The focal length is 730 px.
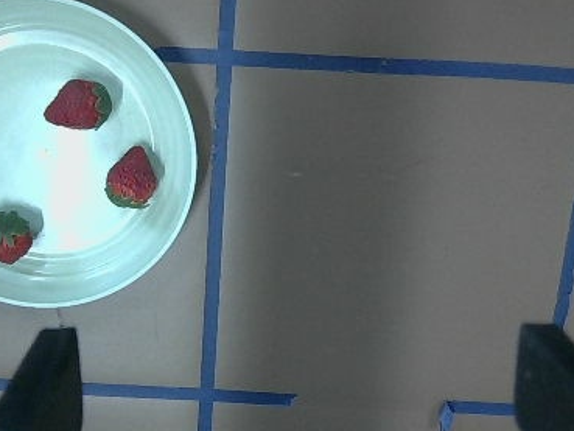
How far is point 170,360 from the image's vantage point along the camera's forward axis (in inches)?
19.97

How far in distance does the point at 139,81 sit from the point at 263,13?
88 mm

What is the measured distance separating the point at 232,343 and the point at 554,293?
0.722 ft

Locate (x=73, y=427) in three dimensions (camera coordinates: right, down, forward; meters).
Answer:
(-0.041, 0.040, 0.139)

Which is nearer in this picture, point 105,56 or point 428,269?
point 105,56

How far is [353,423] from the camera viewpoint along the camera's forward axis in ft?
1.734

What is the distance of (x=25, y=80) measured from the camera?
0.442 meters

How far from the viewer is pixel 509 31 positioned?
0.452 meters

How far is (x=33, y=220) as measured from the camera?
0.467m

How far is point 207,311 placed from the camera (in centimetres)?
49.8

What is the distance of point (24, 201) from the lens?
0.464 m

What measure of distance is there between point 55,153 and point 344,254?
20.0cm

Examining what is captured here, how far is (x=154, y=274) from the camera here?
488mm

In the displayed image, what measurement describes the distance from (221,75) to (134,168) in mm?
80

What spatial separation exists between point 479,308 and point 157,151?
241 millimetres

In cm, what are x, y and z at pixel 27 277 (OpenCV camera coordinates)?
(-17.0, 4.1, 47.1)

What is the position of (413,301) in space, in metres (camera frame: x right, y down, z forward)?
(0.085, 0.057, 0.502)

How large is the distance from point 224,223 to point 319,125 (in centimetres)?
9.0

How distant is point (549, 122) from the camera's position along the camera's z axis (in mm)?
470

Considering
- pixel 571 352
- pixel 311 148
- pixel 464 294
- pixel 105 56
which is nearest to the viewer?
pixel 571 352

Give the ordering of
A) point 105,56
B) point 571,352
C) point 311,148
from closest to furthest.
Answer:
point 571,352 → point 105,56 → point 311,148

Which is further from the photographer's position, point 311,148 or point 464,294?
point 464,294

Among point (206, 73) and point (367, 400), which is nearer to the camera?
point (206, 73)
